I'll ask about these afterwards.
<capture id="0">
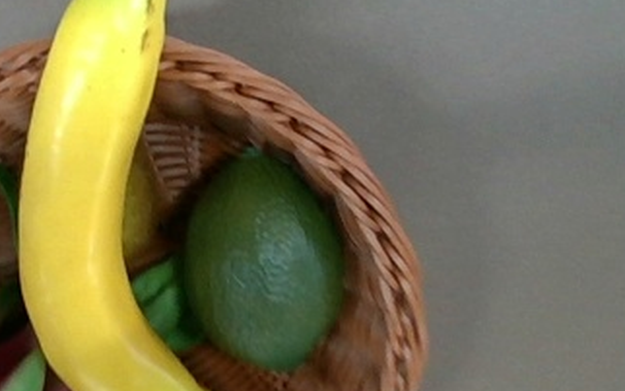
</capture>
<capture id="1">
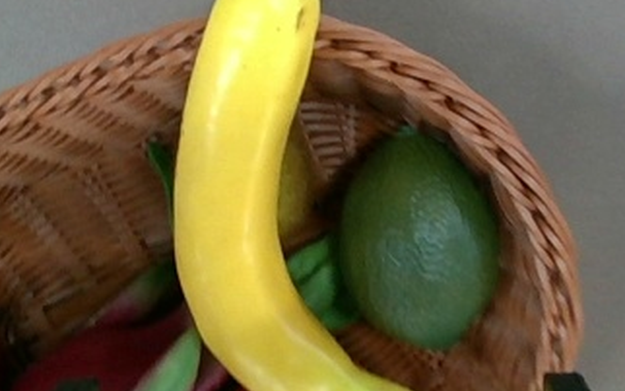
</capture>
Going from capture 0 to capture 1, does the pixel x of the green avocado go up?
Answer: yes
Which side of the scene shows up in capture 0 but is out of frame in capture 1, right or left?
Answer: right
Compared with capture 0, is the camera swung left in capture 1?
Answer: yes
